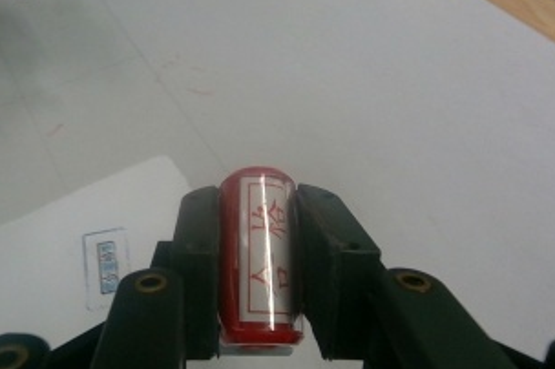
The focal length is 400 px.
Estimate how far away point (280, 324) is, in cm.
8.3
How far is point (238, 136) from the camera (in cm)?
26.6
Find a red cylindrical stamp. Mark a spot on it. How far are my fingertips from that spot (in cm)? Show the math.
Where the fingertips would meet: at (253, 219), depth: about 11.2 cm
Red cylindrical stamp: at (258, 273), depth: about 8.7 cm
Ahead = object depth - fingertip depth = 8.7 - 11.2 = -2.5 cm
Right of the fingertips: about -0.1 cm
Down from the fingertips: about 1.0 cm
Straight-line distance = sqrt(ahead^2 + right^2 + down^2) = sqrt((-2.5)^2 + (-0.1)^2 + 1.0^2) = 2.7 cm
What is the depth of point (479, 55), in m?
0.32
